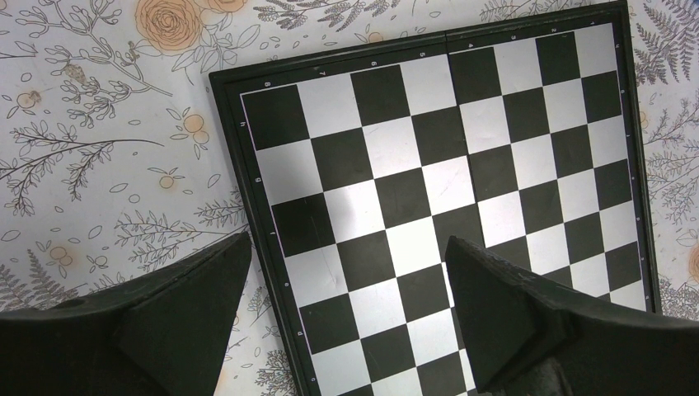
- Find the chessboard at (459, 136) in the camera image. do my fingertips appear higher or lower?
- Lower.
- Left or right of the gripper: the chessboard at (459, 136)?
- Right.
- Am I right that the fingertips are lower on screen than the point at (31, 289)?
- No.
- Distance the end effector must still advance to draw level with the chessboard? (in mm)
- Around 115 millimetres.
